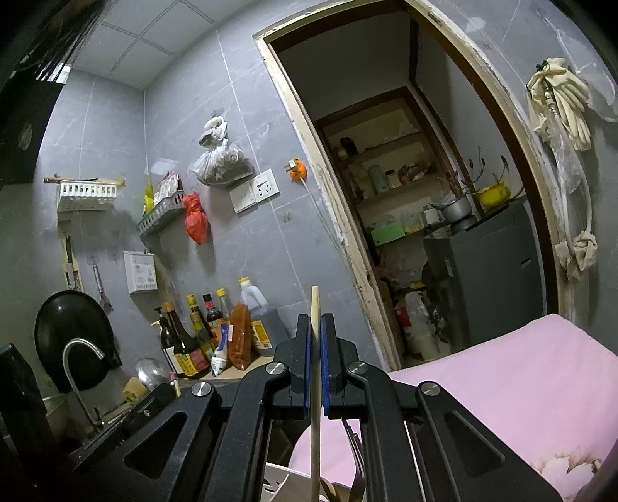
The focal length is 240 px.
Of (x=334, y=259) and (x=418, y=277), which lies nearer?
(x=334, y=259)

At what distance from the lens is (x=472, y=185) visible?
138.3cm

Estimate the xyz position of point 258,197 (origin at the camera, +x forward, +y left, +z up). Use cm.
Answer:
(73.3, 16.9, 20.2)

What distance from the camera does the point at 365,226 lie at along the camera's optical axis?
188.9 centimetres

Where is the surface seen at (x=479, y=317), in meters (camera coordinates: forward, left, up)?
(0.874, -0.779, -0.263)

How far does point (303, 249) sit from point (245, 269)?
22.0 centimetres

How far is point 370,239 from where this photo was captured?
5.761ft

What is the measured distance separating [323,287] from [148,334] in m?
0.692

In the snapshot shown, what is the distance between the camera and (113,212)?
0.711m

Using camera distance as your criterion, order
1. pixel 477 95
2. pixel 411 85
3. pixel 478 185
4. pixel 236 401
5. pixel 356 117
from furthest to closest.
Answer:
pixel 356 117, pixel 411 85, pixel 478 185, pixel 477 95, pixel 236 401

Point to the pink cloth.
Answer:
(522, 371)

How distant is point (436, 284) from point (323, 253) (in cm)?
101.4

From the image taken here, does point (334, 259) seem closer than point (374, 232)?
Yes

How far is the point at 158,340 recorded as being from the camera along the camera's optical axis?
757 millimetres

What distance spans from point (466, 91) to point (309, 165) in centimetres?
105.4

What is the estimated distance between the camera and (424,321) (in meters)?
1.454

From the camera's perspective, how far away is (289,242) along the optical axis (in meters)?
0.725

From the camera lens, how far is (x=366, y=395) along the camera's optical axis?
0.068 meters
